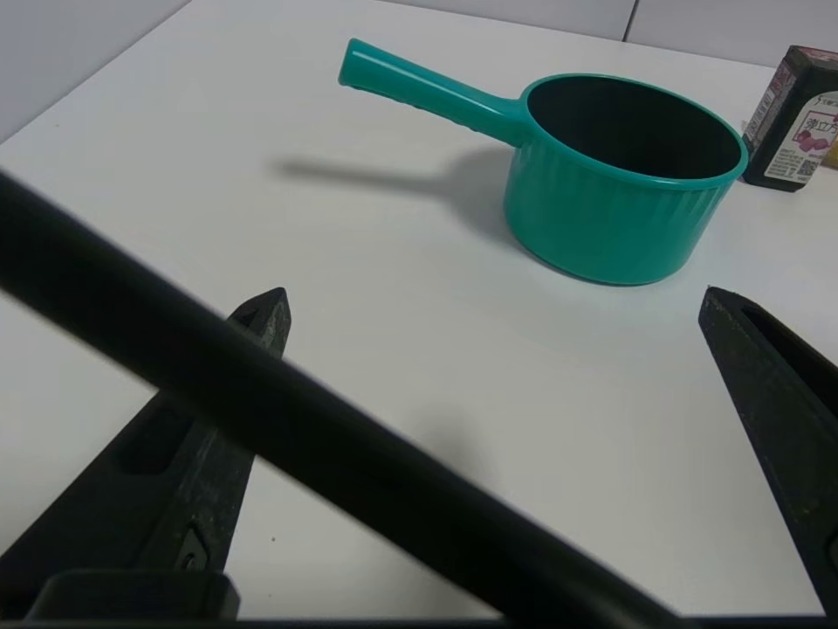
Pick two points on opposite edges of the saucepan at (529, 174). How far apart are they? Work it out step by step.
Physical size ~ 9.0 cm
Edges: (514, 236), (554, 75)
Size in the image = sqrt((554 - 514)**2 + (236 - 75)**2) = 166 px
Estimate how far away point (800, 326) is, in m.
0.28
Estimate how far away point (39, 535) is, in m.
0.06
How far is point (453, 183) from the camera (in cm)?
33.1
